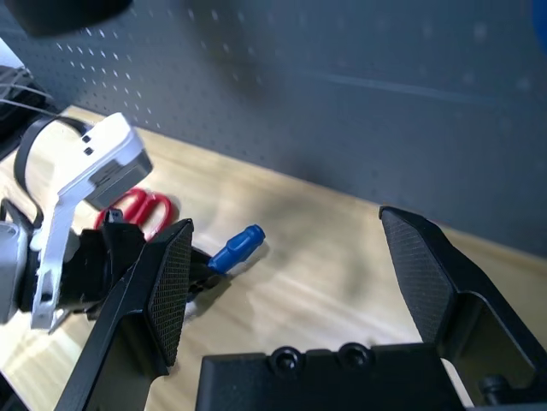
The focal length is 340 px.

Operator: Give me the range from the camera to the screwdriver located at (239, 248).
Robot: It's 29.3cm away.
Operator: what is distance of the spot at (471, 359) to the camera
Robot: The camera is 8.2cm from the spot at (471, 359).
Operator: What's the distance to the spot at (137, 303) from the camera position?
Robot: Estimated at 9.0cm.
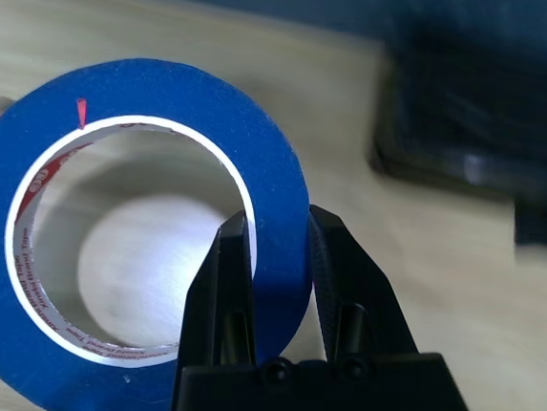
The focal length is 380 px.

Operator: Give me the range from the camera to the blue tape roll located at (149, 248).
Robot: About 19.7cm.
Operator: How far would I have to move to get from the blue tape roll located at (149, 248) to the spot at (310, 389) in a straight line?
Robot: Roughly 15.1cm in a straight line.
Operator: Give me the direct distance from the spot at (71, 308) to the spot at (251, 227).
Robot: About 12.3cm, straight-line.
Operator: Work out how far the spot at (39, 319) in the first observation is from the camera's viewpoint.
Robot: About 20.6cm from the camera.
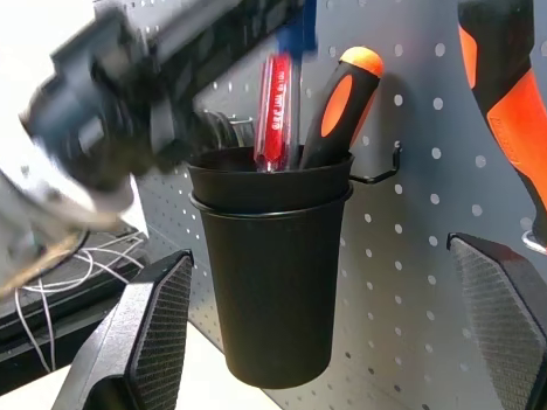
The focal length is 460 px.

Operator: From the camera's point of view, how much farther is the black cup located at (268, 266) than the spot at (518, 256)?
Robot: Just about 12.1cm.
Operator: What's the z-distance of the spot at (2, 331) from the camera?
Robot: It's about 79.1cm away.
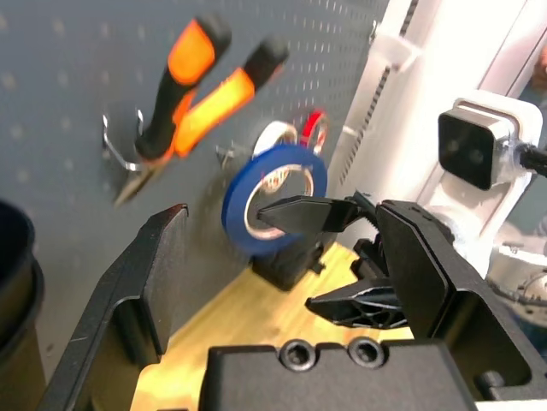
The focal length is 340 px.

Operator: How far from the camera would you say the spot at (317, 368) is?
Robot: 6.2cm.
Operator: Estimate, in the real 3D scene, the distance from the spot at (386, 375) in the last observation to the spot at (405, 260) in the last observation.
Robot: It's about 5.6cm.
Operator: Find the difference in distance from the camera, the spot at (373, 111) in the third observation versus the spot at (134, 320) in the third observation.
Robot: That's about 16.1cm.
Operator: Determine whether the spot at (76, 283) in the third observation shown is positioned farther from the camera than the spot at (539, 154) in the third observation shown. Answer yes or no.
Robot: yes
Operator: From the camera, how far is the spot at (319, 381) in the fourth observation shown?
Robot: 5.9cm from the camera.
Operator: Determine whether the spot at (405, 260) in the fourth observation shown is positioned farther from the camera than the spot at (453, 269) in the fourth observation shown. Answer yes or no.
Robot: yes
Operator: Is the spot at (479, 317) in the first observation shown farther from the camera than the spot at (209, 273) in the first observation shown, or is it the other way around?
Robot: My answer is the spot at (209, 273) in the first observation shown.
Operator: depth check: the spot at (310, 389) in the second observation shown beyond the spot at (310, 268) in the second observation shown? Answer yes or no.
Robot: no
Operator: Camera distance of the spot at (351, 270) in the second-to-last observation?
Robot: Maybe 30.8cm.
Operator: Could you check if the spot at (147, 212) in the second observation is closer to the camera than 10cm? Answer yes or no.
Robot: no
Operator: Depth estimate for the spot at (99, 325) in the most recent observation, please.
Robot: Somewhere near 7.1cm.
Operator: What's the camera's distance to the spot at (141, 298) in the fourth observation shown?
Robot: It's 7.9cm away.
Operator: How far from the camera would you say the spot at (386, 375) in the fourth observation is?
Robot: It's roughly 6.0cm from the lens.
